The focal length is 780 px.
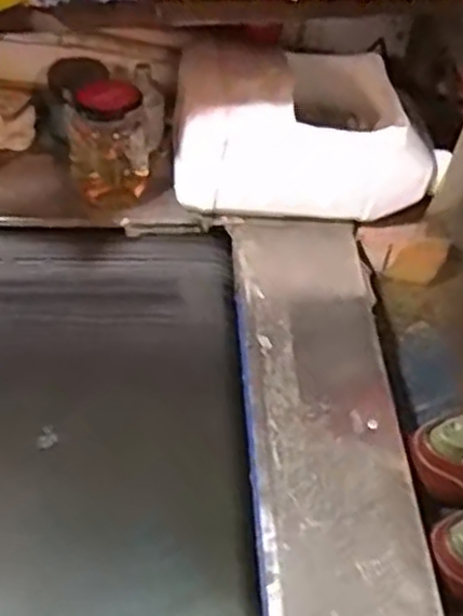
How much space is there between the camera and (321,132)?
82.0 centimetres

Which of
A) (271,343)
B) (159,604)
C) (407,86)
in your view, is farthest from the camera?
(407,86)

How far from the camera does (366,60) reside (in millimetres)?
927

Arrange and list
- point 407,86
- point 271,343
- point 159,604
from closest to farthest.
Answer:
point 159,604
point 271,343
point 407,86

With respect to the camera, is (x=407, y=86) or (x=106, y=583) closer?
(x=106, y=583)

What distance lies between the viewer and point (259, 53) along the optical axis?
2.886 feet

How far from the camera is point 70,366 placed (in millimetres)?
734

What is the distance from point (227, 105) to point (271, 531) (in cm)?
41.7

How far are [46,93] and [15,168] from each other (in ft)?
0.370

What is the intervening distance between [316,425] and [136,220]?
321 millimetres

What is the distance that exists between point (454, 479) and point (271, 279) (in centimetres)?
27.7

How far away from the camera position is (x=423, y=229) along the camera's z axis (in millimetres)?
876

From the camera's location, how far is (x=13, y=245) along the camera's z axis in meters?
0.823

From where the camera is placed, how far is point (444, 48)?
94.9 cm

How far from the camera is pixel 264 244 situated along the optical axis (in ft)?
2.818

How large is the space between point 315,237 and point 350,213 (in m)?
0.046

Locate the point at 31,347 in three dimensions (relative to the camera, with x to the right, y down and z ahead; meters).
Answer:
(-0.194, 0.039, 0.743)

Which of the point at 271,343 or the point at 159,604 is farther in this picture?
the point at 271,343

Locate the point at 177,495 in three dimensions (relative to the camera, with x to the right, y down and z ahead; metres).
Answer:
(-0.046, 0.160, 0.653)

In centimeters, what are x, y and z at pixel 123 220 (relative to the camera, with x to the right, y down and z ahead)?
(-12.0, -9.6, 86.4)

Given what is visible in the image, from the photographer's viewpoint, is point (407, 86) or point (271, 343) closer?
point (271, 343)

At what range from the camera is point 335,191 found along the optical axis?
0.865 m

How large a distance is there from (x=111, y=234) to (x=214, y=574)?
1.321 feet
